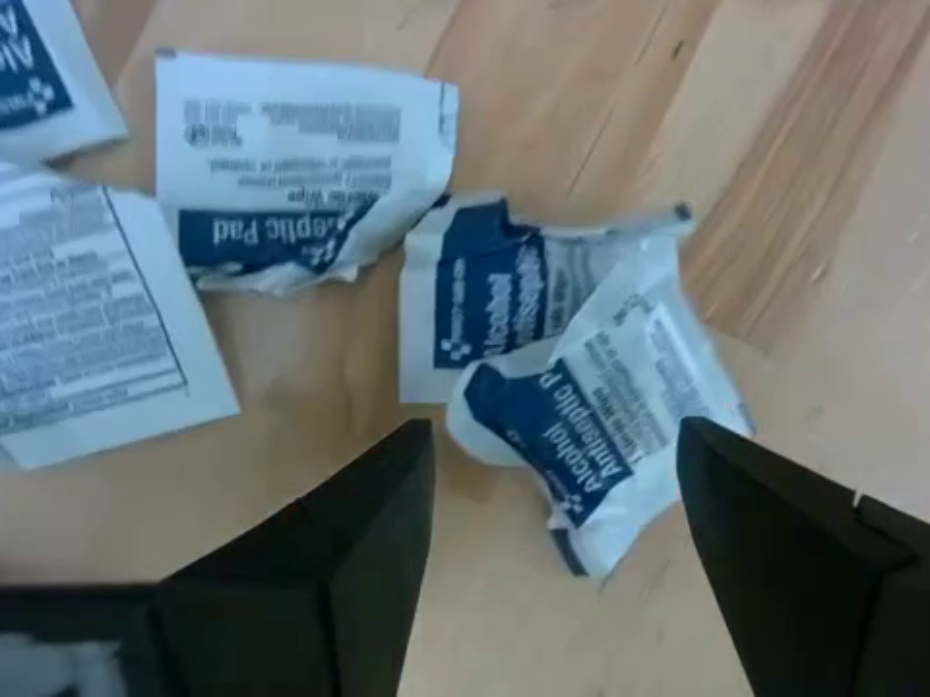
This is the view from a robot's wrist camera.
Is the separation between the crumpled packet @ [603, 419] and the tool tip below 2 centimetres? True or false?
true
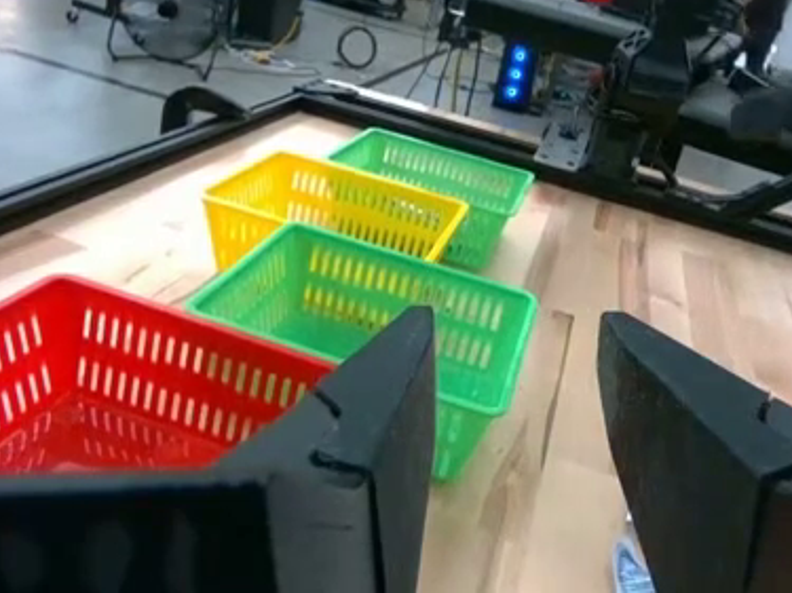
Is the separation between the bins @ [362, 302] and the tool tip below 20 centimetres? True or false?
false
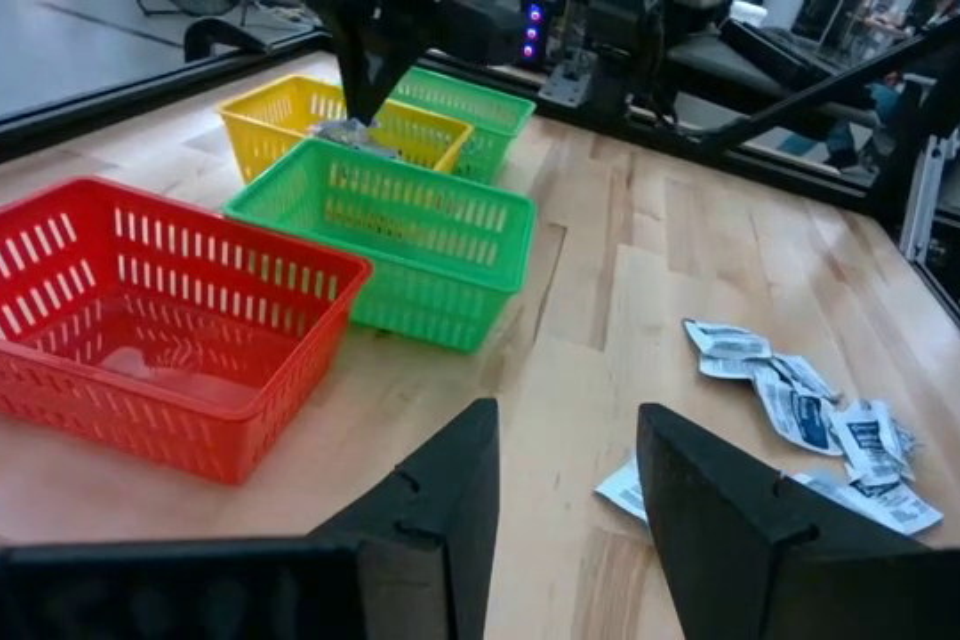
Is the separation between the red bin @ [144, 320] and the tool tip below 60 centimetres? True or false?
true
